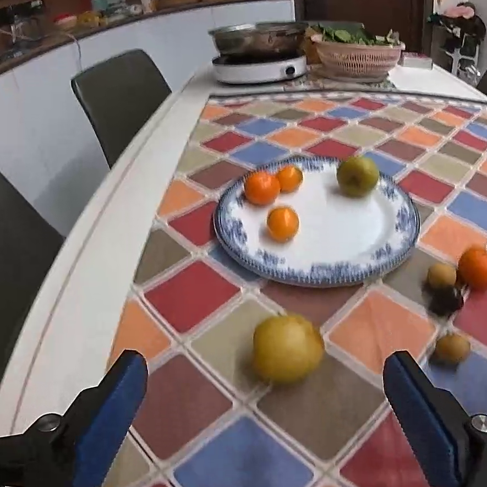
camera depth of the blue-and-white plate @ <357, 242>: 0.323m
the yellow fruit @ <287, 348> width: 0.048m
the yellow fruit @ <287, 348> vs the green fruit @ <357, 175> farther: The green fruit
the yellow fruit @ <287, 348> → the white cooker @ <260, 55> length: 0.755m
